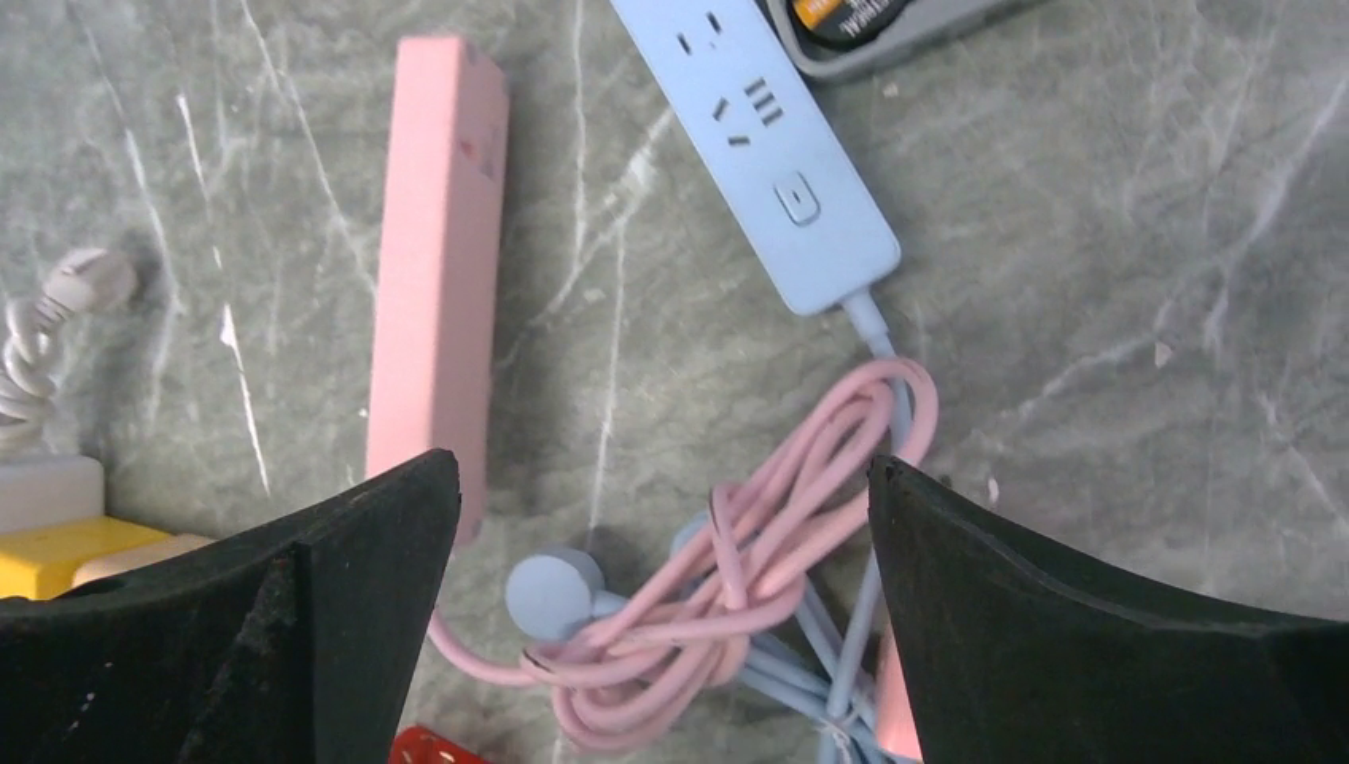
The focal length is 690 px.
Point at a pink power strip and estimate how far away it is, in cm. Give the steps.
Location: (452, 99)
Edges: (379, 288), (494, 294)
Size in the image = √((494 − 379)² + (294 − 288)²) = 115 px
Real size ≈ 4.3 cm
Distance = focal length × real size / size in the image = 690 × 4.3 / 115 = 25.8 cm
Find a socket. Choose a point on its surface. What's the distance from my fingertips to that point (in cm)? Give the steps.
Where the fingertips would meet: pixel (660, 465), depth ≈ 14.9 cm
Socket: pixel (756, 126), depth ≈ 24.5 cm
Ahead = object depth − fingertip depth = 24.5 − 14.9 = 9.6 cm
Right of the fingertips ≈ 3.0 cm
Down from the fingertips ≈ -10.8 cm
Distance = √(ahead² + right² + down²) = √(9.6² + 3.0² + (-10.8)²) = 14.8 cm
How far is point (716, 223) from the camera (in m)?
0.279
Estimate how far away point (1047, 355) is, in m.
0.248
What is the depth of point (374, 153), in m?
0.322
